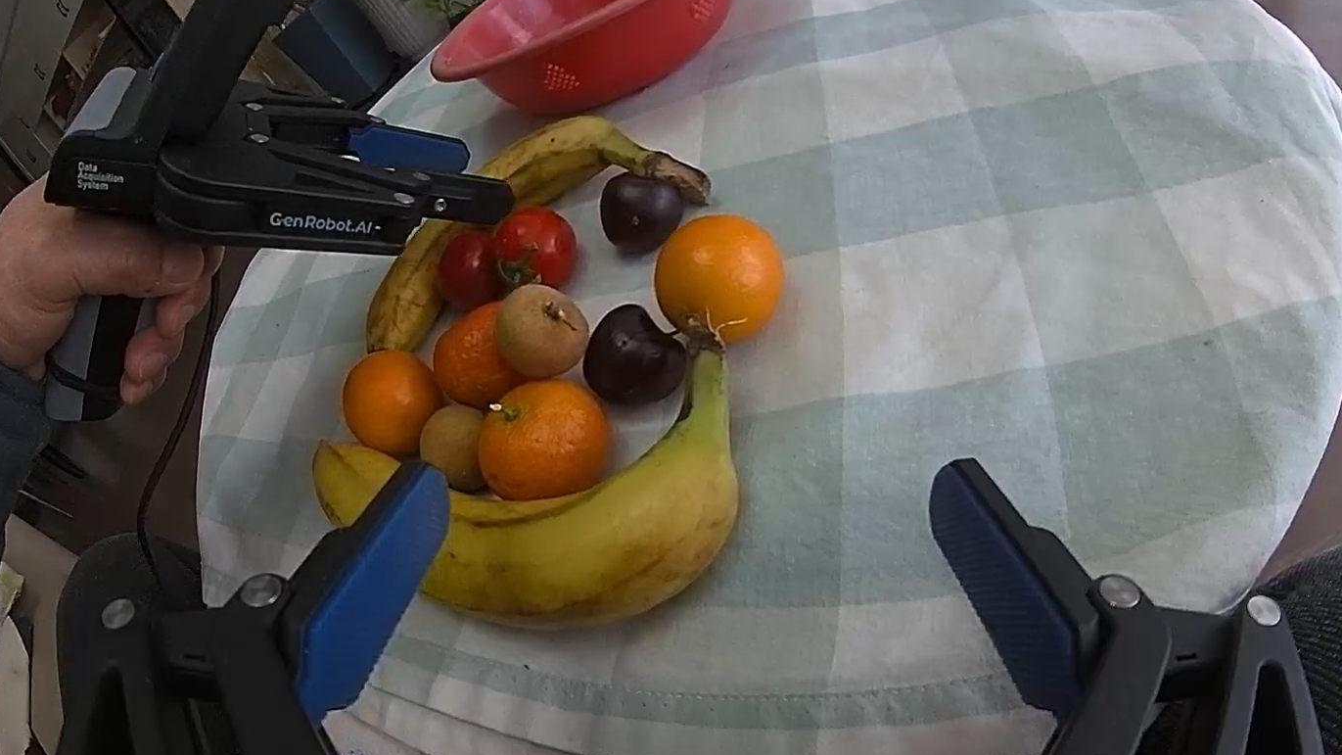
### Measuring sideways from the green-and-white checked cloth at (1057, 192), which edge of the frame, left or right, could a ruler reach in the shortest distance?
right

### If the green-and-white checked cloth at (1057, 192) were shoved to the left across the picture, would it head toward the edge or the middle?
the middle

